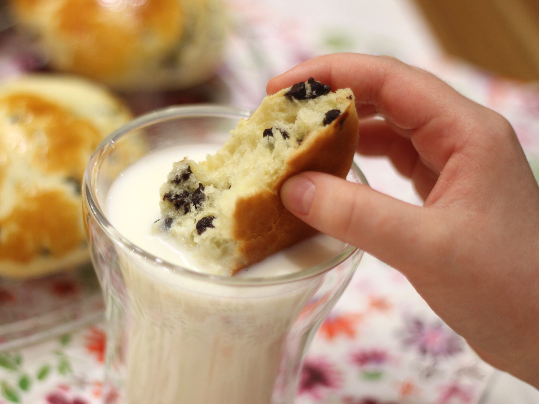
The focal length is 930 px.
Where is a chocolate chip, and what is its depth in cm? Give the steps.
Location: (303, 90)
Edge pixels: (284, 94), (331, 88)
Size in the image = sqrt((331 - 284)^2 + (94 - 88)^2) = 47 px
True size ≈ 1.3 cm
Distance = focal length * true size / size in the image = 930 * 1.3 / 47 = 25.7 cm
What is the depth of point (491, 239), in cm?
24.9
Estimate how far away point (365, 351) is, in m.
0.350
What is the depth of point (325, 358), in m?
0.347
